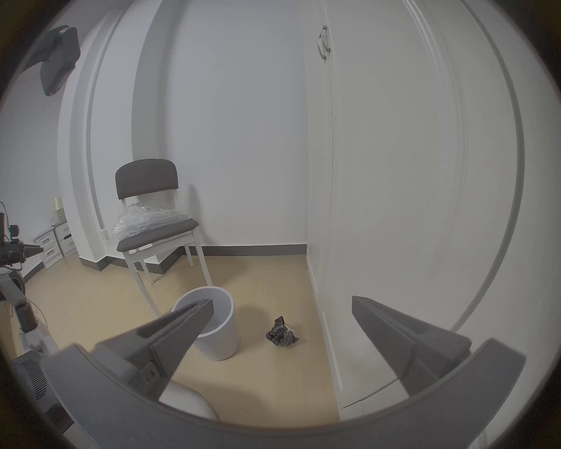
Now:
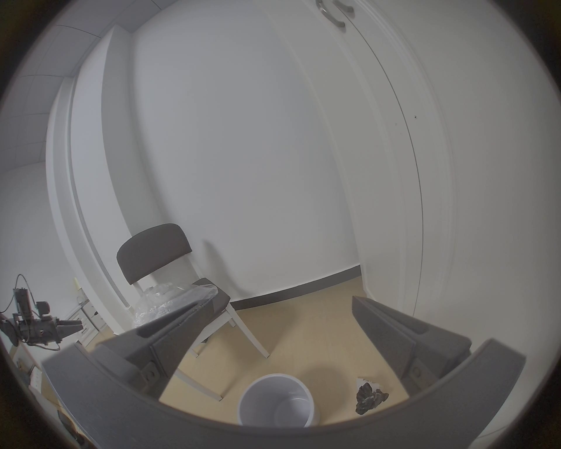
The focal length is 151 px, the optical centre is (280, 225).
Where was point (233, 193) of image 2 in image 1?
[227, 152]
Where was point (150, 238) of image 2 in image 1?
[148, 166]
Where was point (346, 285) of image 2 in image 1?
[294, 257]
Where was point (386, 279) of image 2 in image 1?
[316, 240]
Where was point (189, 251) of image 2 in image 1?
[176, 187]
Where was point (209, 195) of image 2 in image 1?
[206, 148]
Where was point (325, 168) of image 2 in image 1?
[304, 155]
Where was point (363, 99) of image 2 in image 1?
[324, 107]
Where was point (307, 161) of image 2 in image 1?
[292, 145]
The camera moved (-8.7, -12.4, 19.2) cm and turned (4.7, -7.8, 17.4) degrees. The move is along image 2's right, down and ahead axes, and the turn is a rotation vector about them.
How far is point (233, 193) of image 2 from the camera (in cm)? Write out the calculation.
Same point in image 1: (227, 152)
Lens distortion: too large to triangulate
Depth by eye ≈ 80.6 cm
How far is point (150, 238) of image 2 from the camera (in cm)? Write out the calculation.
Same point in image 1: (148, 166)
Lens distortion: too large to triangulate
Depth by eye ≈ 61.8 cm
